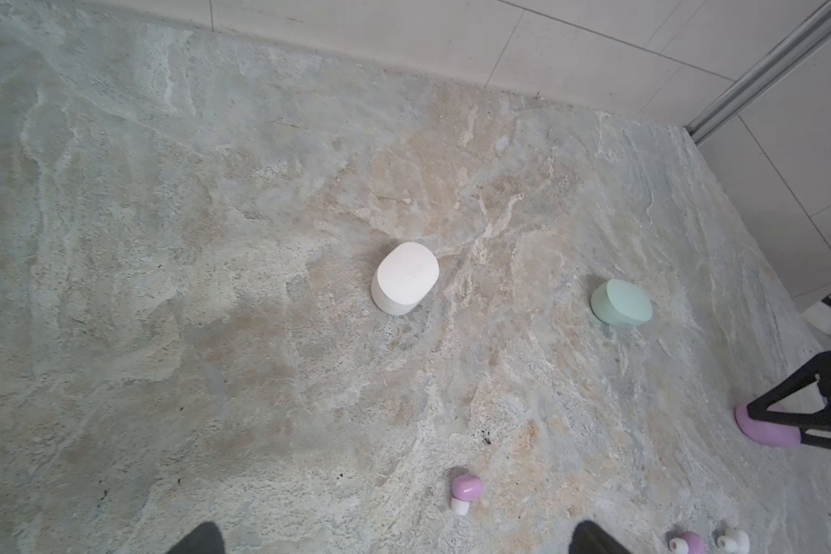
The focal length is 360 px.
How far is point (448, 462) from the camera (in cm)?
24.5
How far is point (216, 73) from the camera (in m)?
0.298
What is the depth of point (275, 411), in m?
0.218
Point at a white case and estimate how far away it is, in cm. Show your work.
Position in the image: (404, 278)
Endpoints: (378, 306), (429, 249)
Size in the image = sqrt((429 - 378)^2 + (306 - 249)^2) = 76 px
Actual size: about 5.8 cm
Distance from the camera = focal length * actual size / size in the image = 360 * 5.8 / 76 = 27.5 cm
